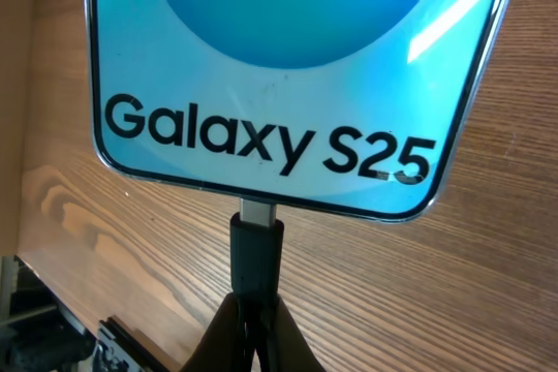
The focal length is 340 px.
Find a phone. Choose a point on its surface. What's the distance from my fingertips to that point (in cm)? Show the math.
Where the fingertips would meet: at (253, 308), depth ≈ 9.5 cm
Phone: at (276, 101), depth ≈ 6.0 cm
Forward = object depth - fingertip depth = 6.0 - 9.5 = -3.5 cm
Right of the fingertips ≈ 0.4 cm
Down from the fingertips ≈ -5.0 cm
Total distance = √(forward² + right² + down²) = √((-3.5)² + 0.4² + (-5.0)²) = 6.1 cm
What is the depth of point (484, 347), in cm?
22.7
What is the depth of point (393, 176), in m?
0.061
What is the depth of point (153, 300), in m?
0.453
